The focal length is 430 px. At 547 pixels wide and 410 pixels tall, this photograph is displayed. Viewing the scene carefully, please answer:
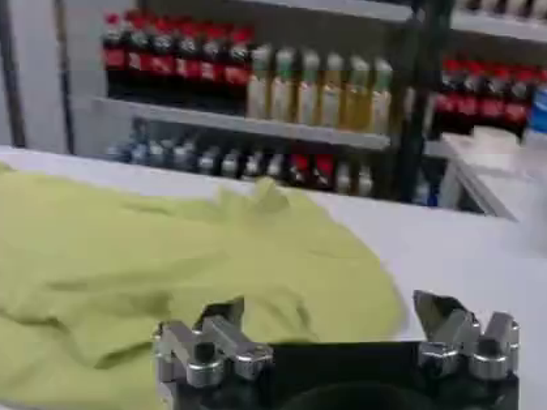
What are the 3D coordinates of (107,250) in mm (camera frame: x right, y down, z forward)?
(-146, 40, 402)

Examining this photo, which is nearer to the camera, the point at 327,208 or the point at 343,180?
the point at 327,208

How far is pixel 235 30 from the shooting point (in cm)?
128.6

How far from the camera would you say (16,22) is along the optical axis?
1874 mm

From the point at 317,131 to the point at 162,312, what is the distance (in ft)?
3.237

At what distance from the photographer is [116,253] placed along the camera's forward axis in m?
0.399

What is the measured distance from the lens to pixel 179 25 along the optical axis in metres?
1.292

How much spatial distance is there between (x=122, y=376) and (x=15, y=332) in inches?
3.38

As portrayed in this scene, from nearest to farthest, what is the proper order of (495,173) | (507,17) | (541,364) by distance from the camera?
(541,364) → (495,173) → (507,17)

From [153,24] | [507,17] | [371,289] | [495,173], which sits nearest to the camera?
[371,289]

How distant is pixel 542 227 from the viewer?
0.550m

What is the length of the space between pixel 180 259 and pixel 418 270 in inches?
8.90

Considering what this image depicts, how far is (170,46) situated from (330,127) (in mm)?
510

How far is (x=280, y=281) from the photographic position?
374 mm

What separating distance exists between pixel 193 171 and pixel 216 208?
2.981ft

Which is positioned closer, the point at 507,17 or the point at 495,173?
the point at 495,173

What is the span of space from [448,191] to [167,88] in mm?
854

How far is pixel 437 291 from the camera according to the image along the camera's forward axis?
381 millimetres

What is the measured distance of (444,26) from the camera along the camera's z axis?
1.035 metres

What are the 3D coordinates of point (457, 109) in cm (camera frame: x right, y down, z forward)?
(53.3, -27.8, 120.4)

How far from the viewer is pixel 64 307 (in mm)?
320

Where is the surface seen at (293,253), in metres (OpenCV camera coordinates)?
(0.020, 0.048, 0.422)

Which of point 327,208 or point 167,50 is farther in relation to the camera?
point 167,50
